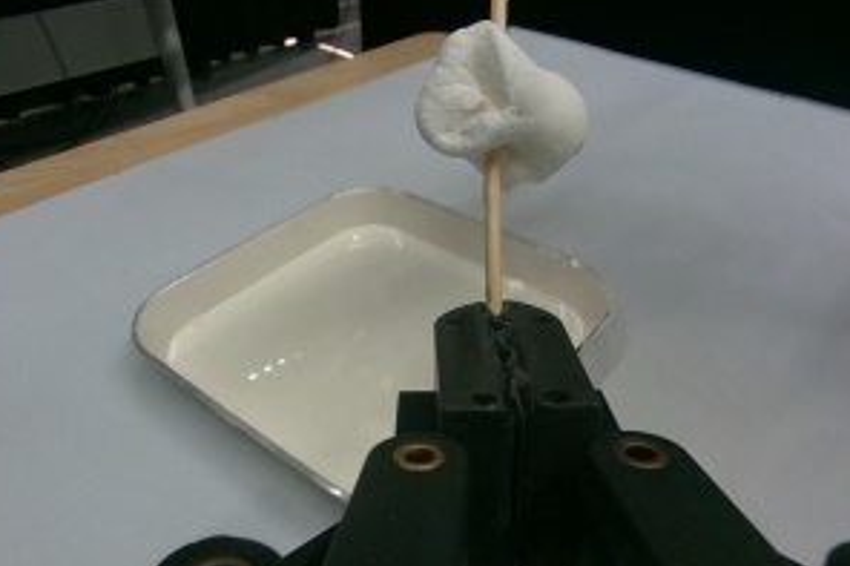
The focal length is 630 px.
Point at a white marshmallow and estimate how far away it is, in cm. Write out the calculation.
Position in the image: (495, 101)
Edge pixels: (438, 65), (562, 163)
Size in the image = sqrt((562 - 438)^2 + (163 - 65)^2) = 158 px
Physical size ≈ 3.7 cm
Distance = focal length * physical size / size in the image = 630 * 3.7 / 158 = 14.8 cm
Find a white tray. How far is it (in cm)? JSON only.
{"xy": [291, 328], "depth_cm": 26.2}
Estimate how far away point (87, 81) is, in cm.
189.6
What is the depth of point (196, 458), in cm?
21.4
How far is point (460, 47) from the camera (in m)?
0.140
